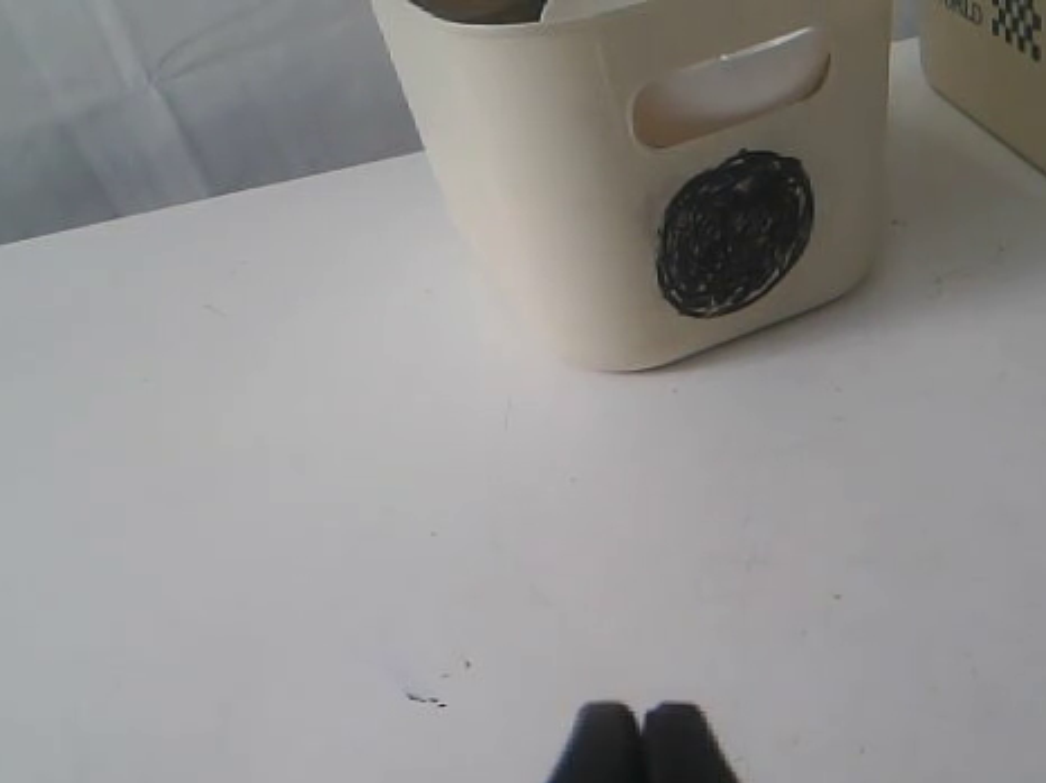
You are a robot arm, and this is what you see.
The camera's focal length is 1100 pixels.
### How wide is the black scribbled circle @ (735, 229) from the gripper's point of view? Measure in inches.
2.7 inches

### The black scribbled circle @ (735, 229) and the circle bin @ (645, 229): distance? Measure in inches.
1.5 inches

